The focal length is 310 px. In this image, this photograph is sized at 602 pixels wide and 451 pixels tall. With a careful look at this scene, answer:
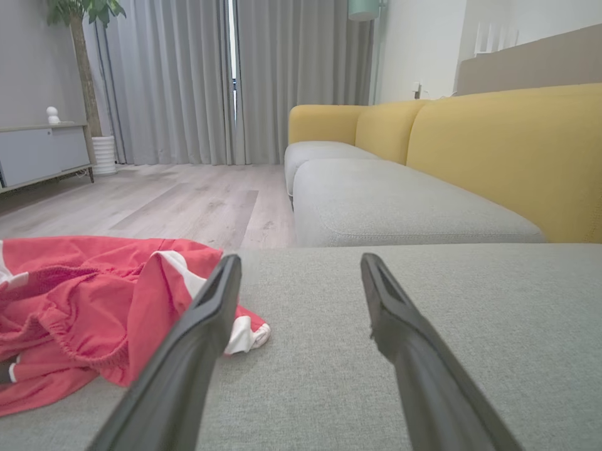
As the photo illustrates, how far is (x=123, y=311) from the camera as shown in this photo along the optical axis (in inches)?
9.96

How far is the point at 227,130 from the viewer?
3.67m

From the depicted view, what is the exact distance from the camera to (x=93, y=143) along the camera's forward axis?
8.778 ft

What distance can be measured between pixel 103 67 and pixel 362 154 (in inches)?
126.77

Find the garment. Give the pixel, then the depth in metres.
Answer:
(55, 313), 0.228 metres

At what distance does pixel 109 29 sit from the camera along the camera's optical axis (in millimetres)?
3270

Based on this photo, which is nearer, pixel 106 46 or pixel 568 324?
pixel 568 324

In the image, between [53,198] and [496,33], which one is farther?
[53,198]

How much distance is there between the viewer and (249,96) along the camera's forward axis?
140.77 inches

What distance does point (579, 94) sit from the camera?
73.7 centimetres

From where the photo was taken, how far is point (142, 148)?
3.65 metres

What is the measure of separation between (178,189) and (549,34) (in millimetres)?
2483

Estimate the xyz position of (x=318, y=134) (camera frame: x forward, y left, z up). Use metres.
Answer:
(2.873, -0.167, 0.843)

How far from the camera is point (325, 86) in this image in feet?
11.82

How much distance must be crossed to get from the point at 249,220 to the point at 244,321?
5.146 feet

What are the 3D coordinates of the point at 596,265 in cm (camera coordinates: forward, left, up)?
(43.3, -43.4, -5.9)

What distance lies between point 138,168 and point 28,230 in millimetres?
1951

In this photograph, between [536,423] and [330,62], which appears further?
[330,62]
